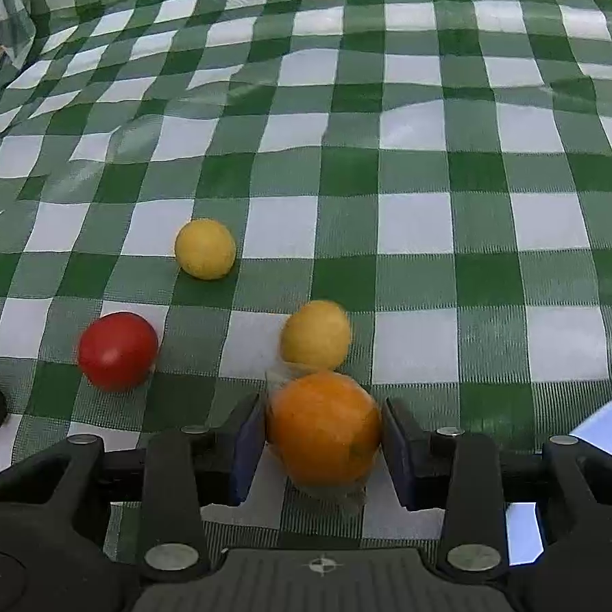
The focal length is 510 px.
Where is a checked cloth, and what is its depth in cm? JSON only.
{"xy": [539, 99], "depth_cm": 25.2}
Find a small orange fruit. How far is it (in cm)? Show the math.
Pixel: (326, 423)
Edge pixels: (322, 371), (328, 485)
Size in pixels = sqrt((328 - 322)**2 + (485 - 371)**2) = 114 px
Actual size ~ 3.2 cm
Distance from the camera = focal length * actual size / size in pixels = 510 * 3.2 / 114 = 14.3 cm
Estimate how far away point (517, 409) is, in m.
0.176
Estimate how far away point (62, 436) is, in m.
0.189
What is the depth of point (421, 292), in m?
0.207
